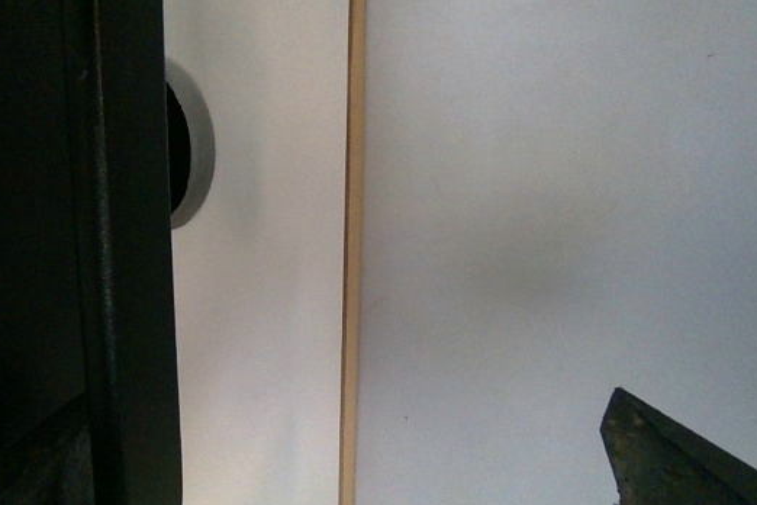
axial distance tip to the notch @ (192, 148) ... 66 millimetres
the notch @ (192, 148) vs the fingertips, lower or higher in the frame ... higher
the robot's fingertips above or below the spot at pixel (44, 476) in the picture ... above
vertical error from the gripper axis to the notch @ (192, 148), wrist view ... 29 millimetres up
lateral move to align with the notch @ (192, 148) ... 37 millimetres left
